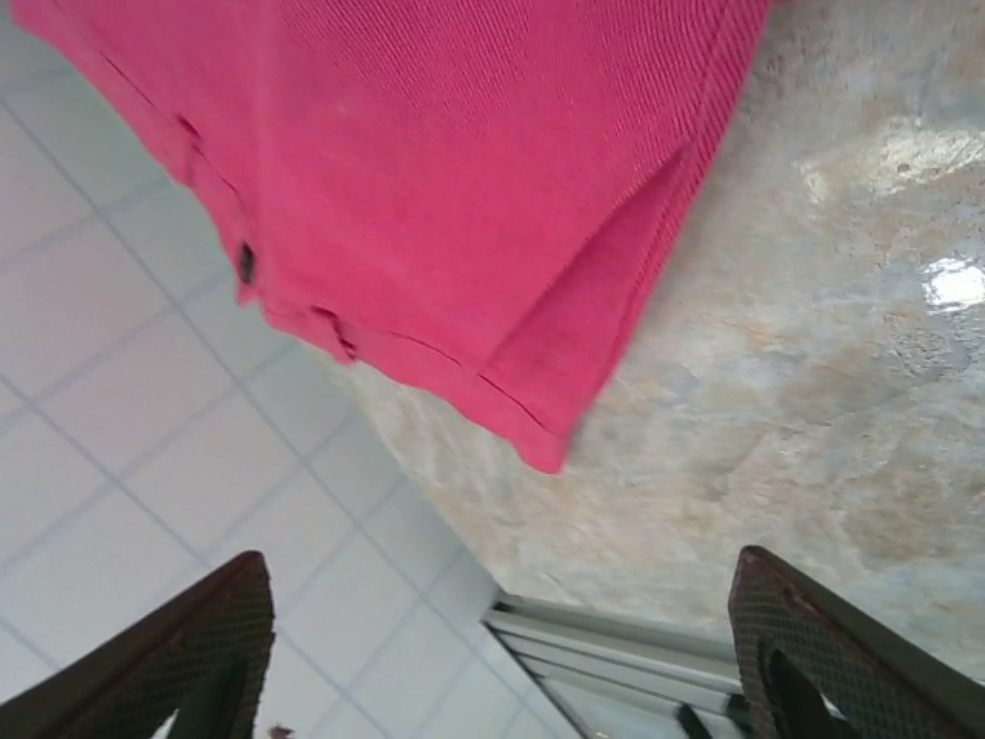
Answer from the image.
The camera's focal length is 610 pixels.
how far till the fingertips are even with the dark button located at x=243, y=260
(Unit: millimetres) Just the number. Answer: 232
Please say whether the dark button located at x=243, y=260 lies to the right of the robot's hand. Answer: no
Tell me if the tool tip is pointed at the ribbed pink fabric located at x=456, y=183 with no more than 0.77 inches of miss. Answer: no
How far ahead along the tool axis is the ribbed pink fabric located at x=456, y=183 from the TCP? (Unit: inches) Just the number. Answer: 4.6
